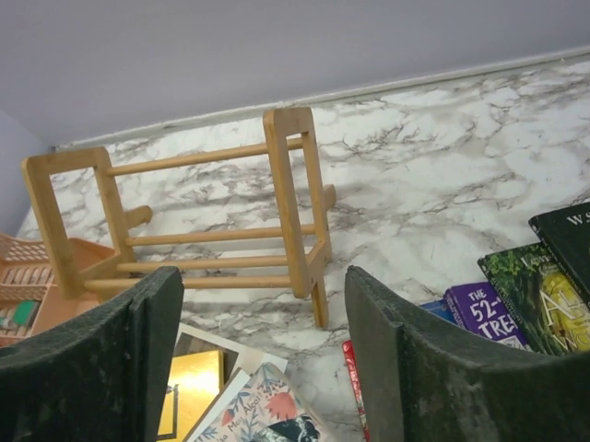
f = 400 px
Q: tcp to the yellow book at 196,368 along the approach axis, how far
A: 9.7 cm.
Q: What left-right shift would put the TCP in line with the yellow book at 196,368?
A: Left by 9.2 cm.
